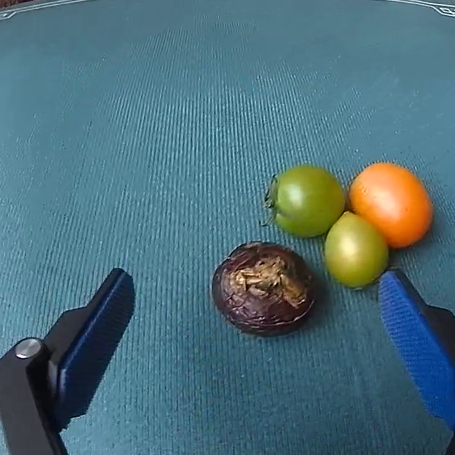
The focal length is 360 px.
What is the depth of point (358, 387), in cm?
12.7
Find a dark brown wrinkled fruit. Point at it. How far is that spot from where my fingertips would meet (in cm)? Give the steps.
Where the fingertips would meet: pixel (252, 272), depth ≈ 13.1 cm
Dark brown wrinkled fruit: pixel (262, 287), depth ≈ 13.0 cm
Forward = object depth - fingertip depth = 13.0 - 13.1 = -0.1 cm
Right of the fingertips ≈ 0.4 cm
Down from the fingertips ≈ 0.6 cm
Total distance = √(forward² + right² + down²) = √((-0.1)² + 0.4² + 0.6²) = 0.7 cm
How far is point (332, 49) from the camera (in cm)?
30.6
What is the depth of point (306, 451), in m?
0.109
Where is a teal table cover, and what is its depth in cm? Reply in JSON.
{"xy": [52, 143], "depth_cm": 19.8}
